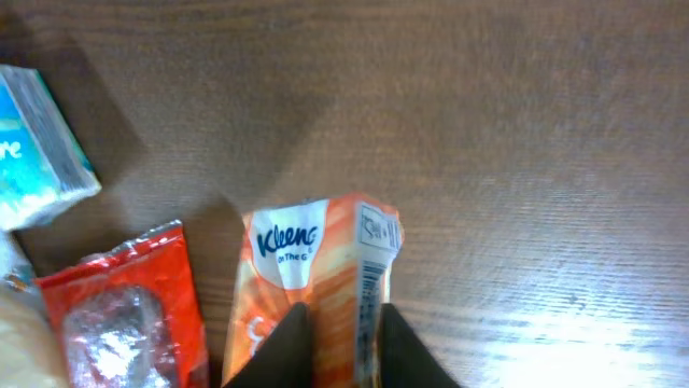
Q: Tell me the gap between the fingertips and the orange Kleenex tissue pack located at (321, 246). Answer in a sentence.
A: From the fingertips, the distance to the orange Kleenex tissue pack located at (321, 246) comes to 25 mm.
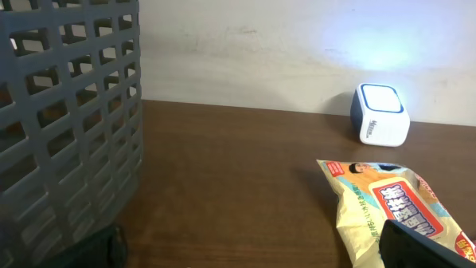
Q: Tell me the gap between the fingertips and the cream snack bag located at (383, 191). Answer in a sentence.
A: From the fingertips, the distance to the cream snack bag located at (383, 191) comes to 268 mm.
